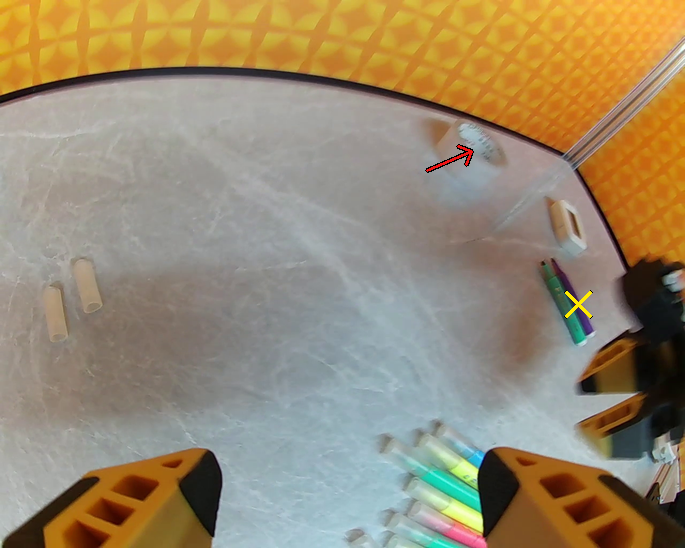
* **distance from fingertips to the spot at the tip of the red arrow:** 39 cm
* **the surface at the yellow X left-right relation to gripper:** right
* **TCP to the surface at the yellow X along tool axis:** 27 cm
